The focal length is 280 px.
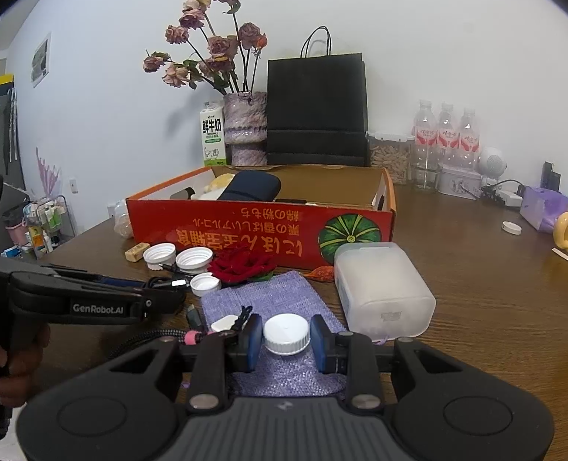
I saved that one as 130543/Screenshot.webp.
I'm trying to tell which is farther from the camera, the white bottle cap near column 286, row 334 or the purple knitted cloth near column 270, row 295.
the purple knitted cloth
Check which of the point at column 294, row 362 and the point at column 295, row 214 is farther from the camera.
the point at column 295, row 214
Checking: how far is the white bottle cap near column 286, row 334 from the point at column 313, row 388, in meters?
0.041 metres
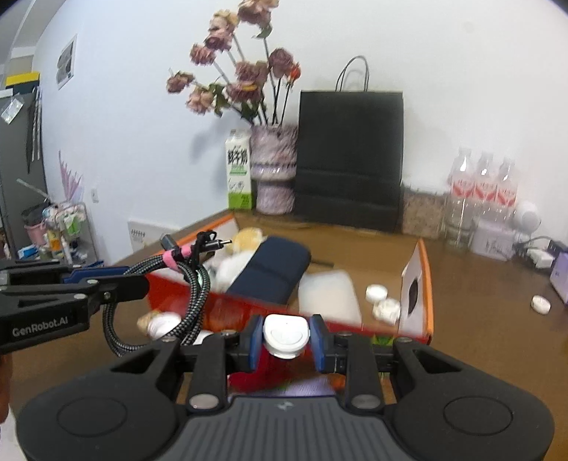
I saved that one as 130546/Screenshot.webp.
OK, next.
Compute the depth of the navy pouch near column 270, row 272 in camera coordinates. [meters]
0.337 metres
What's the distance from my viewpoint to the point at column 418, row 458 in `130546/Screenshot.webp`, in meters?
0.032 metres
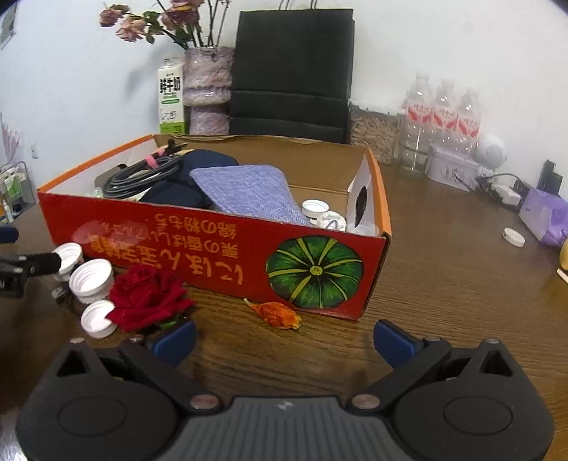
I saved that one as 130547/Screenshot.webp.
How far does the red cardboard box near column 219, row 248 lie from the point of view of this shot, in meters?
0.174 metres
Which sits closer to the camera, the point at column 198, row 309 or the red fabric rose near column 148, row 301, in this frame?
the red fabric rose near column 148, row 301
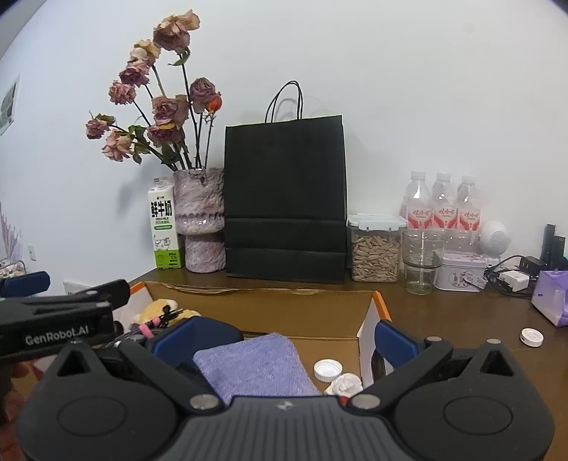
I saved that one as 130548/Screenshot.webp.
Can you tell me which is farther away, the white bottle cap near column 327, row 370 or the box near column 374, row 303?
the box
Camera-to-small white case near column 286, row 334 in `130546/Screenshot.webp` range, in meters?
0.111 metres
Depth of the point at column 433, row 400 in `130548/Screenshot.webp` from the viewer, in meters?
0.048 metres
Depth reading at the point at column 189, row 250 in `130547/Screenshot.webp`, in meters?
0.181 metres
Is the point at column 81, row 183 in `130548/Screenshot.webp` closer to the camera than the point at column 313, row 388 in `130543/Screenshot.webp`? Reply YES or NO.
NO
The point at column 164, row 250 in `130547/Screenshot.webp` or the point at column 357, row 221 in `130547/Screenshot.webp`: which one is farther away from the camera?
the point at column 357, row 221 in `130547/Screenshot.webp`
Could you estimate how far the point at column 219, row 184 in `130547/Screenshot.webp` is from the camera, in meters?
0.237 metres
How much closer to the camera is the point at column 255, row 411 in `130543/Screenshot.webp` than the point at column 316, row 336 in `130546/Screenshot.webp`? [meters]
0.054 metres
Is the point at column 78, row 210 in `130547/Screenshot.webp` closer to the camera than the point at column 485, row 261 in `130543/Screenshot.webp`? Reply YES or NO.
YES
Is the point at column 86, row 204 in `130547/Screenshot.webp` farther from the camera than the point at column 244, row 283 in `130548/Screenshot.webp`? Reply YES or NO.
NO
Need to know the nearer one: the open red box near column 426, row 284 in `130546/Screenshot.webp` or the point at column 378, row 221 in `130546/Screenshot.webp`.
the open red box near column 426, row 284 in `130546/Screenshot.webp`
